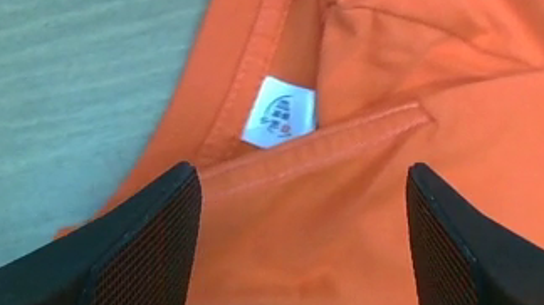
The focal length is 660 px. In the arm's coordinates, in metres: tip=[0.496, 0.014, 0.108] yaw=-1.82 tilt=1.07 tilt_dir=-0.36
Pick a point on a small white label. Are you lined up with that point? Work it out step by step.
Small white label: at (282, 113)
Where the gripper would land if lowered straight down: (270, 183)
Error right in the image ≈ 0.006 m
Error up in the image ≈ 0.025 m
Image right, in the arm's axes = (cos(yaw), sin(yaw)) = (cos(-1.82), sin(-1.82)) = (-0.247, -0.969)
Image up, in the arm's axes = (-sin(yaw), cos(yaw)) = (0.969, -0.247)
Move = error right × image right + error up × image up = 0.006 × (-0.247, -0.969) + 0.025 × (0.969, -0.247) = (0.023, -0.012) m
New position = tip + move = (0.496, 0.014) + (0.023, -0.012) = (0.519, 0.002) m
Distance to move = √(0.023² + (-0.012)²) = 0.026 m
Lined up (within 0.02 m)? 0.026 ≥ 0.02, so no
